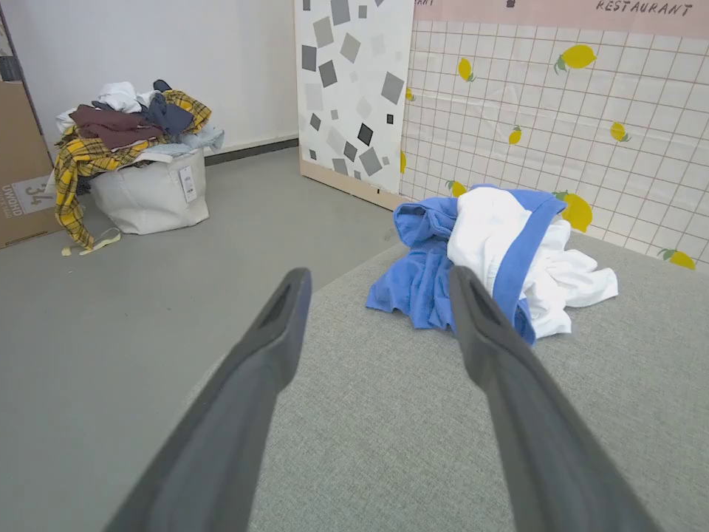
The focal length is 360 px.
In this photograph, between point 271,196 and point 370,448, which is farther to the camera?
point 271,196

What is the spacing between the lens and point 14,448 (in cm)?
61.5

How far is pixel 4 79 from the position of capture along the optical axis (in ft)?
3.017

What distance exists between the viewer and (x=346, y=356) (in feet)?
0.993

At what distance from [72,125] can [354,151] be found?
2.888 ft

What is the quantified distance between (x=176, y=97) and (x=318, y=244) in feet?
2.057

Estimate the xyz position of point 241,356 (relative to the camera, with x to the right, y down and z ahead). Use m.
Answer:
(-0.024, 0.019, 0.079)

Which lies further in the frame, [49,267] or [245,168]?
[245,168]

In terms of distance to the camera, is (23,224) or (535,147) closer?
(535,147)

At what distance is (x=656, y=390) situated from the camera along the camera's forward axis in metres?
0.257

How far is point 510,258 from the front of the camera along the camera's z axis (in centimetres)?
26.9

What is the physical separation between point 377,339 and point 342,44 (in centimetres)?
120.1

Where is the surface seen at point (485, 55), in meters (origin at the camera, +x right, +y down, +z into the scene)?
(0.347, -0.561, 0.922)

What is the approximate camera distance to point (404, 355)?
29.8 cm

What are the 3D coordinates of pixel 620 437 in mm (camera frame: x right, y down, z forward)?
(174, 113, 230)

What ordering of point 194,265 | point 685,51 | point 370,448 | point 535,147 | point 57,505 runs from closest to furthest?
point 370,448, point 57,505, point 685,51, point 535,147, point 194,265

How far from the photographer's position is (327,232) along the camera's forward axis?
1.259 meters

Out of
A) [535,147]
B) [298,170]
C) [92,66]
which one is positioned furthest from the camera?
[298,170]

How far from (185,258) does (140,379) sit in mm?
456

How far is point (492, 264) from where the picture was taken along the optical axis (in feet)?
0.898

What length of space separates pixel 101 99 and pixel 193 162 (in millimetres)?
292

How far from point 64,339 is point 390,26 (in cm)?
120.1

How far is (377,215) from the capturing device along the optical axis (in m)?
1.370
